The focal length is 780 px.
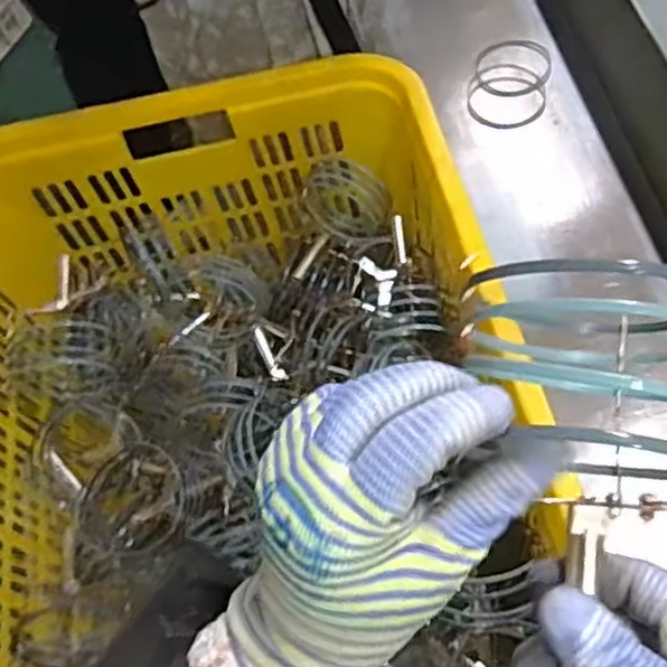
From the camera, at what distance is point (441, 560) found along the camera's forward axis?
29.6 cm

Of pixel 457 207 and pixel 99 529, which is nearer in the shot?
pixel 457 207

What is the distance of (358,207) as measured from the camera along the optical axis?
1107 millimetres

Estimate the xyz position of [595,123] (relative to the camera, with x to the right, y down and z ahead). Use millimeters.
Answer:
(355, -285, 1005)

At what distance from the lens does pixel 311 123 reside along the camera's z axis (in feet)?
3.358

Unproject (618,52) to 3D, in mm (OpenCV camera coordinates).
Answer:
(359, -358, 931)

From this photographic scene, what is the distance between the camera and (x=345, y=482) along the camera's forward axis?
0.896 feet

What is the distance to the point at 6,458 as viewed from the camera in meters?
0.954

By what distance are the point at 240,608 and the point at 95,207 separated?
2.669 ft

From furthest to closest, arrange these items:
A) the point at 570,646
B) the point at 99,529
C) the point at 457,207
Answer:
the point at 99,529 > the point at 457,207 > the point at 570,646

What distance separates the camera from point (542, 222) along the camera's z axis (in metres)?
0.971

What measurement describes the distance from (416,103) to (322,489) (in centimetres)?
69.9

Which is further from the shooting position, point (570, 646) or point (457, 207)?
point (457, 207)

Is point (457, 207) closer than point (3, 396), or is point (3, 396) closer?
point (457, 207)

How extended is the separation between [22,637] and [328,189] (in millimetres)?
619

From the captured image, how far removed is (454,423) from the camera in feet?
0.880

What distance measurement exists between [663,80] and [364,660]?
760 mm

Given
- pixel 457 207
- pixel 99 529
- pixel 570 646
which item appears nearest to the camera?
pixel 570 646

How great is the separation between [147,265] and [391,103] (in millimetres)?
379

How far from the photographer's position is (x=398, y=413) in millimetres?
275

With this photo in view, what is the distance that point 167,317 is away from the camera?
1.093 metres

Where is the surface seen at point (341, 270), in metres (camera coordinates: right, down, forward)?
(0.018, -0.083, 1.027)

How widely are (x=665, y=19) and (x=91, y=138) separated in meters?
0.698
